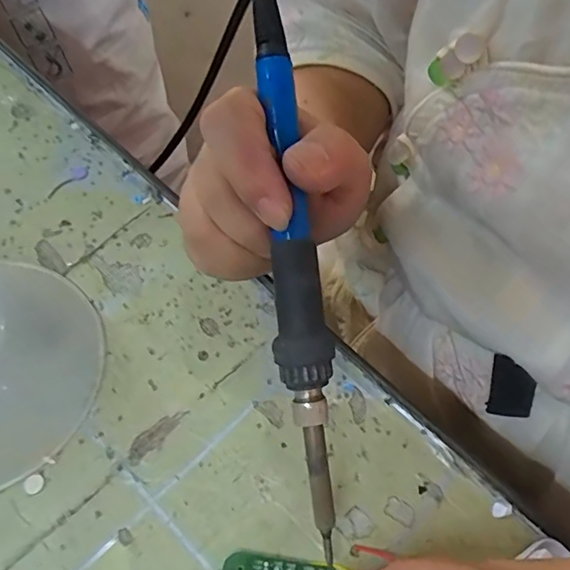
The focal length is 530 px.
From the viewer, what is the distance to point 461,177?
0.726ft

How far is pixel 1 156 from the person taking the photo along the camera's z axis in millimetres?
305

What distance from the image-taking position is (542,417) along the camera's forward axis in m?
0.268

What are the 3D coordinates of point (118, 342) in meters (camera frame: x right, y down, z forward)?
(-0.077, 0.027, 0.250)

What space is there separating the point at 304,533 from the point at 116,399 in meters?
0.100

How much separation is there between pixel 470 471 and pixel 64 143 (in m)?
0.273

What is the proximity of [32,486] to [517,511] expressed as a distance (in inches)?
7.82

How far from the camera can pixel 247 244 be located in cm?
19.6

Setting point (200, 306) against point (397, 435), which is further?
point (200, 306)

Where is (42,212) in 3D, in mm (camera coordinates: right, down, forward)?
(-125, -37, 286)

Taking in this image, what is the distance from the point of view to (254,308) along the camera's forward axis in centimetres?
25.8

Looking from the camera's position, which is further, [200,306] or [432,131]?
[200,306]

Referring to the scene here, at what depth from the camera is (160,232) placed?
278mm

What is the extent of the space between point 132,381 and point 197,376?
0.095 feet

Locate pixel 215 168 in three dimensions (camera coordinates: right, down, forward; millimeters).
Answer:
(-23, -39, 181)

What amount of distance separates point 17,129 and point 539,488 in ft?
1.189

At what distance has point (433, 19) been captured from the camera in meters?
0.214

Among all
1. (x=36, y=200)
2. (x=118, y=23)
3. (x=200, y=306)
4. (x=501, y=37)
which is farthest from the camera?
(x=118, y=23)

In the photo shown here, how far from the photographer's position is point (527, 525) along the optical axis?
204mm

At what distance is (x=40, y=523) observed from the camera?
0.213 metres

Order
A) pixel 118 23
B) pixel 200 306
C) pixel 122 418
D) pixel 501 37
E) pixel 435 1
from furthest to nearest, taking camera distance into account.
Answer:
1. pixel 118 23
2. pixel 200 306
3. pixel 122 418
4. pixel 435 1
5. pixel 501 37

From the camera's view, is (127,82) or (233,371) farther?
(127,82)

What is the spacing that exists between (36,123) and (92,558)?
0.777ft
